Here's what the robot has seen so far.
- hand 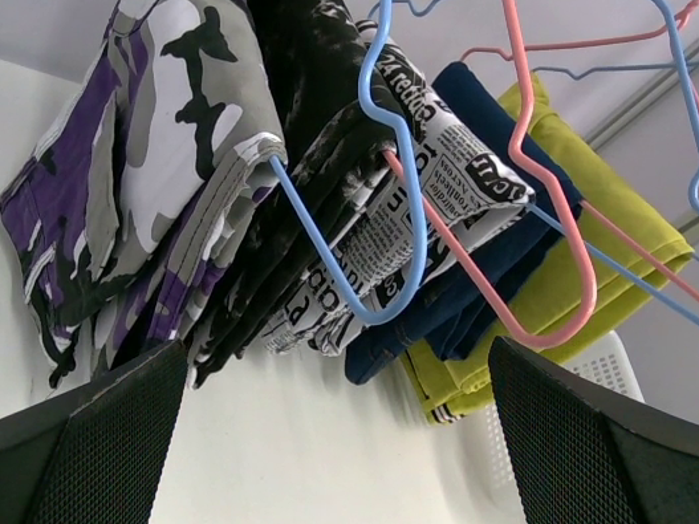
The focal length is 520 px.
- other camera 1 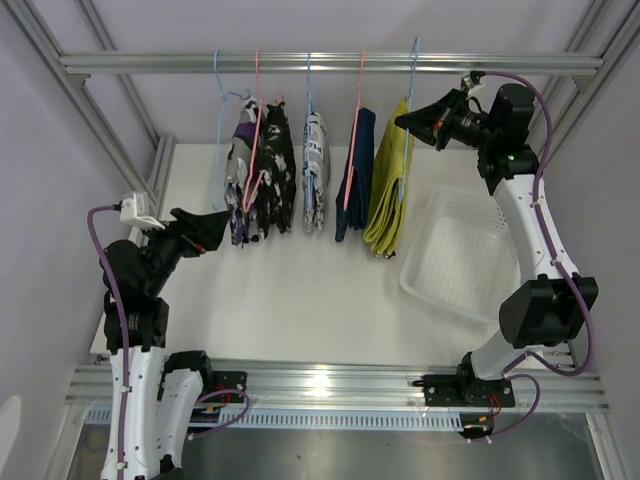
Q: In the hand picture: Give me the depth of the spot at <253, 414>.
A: 478 millimetres
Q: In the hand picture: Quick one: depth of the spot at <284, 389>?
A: 515 millimetres
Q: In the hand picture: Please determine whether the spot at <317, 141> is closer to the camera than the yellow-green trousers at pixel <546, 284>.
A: Yes
